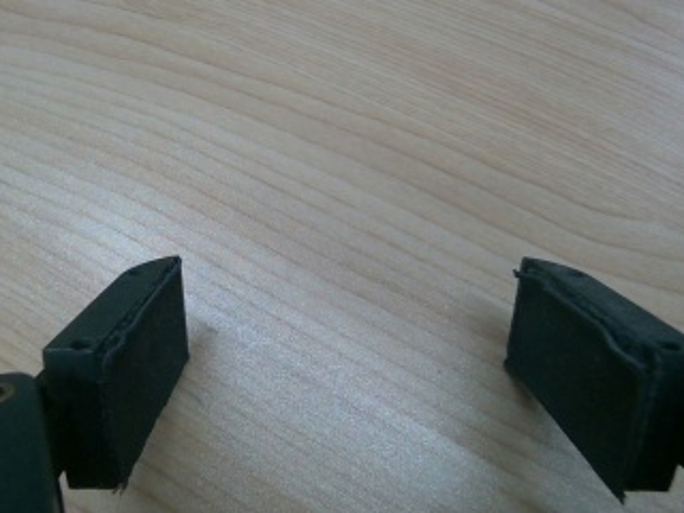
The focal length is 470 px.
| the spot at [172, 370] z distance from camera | 0.082 metres. |
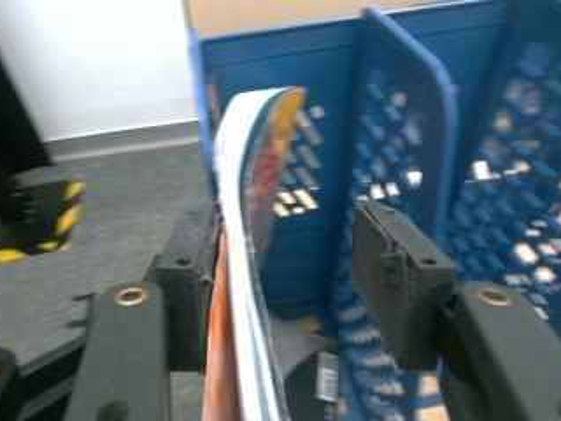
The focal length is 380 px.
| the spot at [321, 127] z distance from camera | 0.231 metres. |
